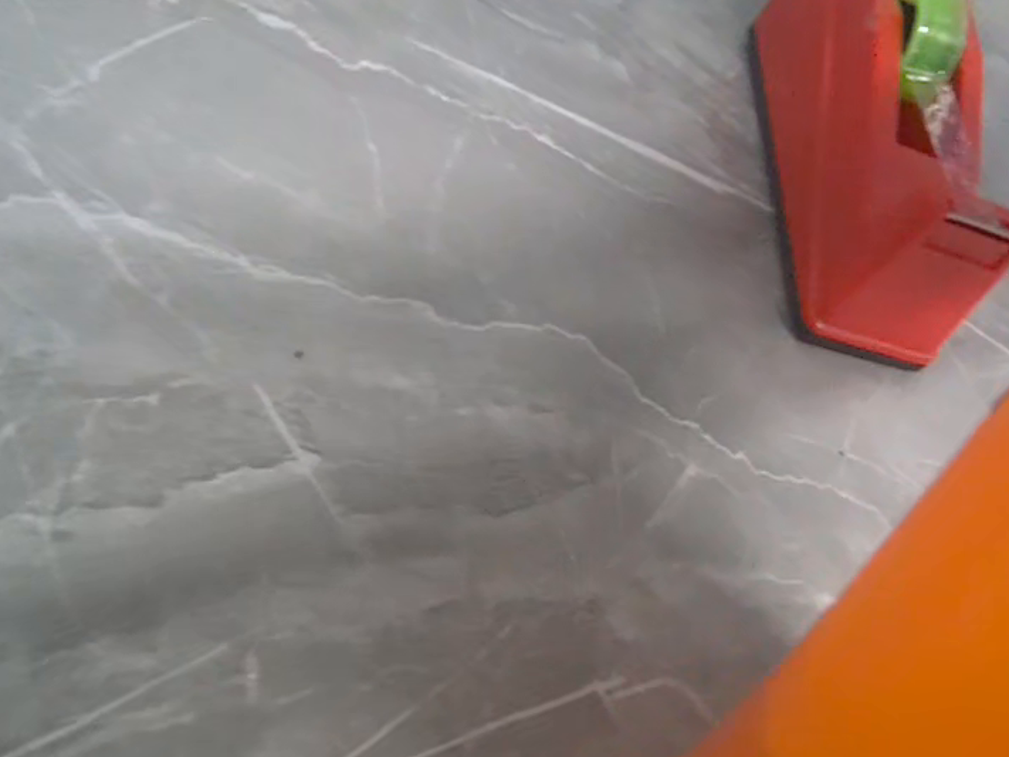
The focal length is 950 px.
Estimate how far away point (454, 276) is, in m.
0.288
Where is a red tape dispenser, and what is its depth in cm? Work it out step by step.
Pixel: (876, 129)
Opposite edges: (766, 150), (982, 114)
Size in the image = √((982 − 766)² + (150 − 114)²) = 219 px
True size ≈ 8.0 cm
Depth = focal length × true size ÷ size in the image = 950 × 8.0 ÷ 219 = 34.7 cm
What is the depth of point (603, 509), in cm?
27.9
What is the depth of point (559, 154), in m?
0.330
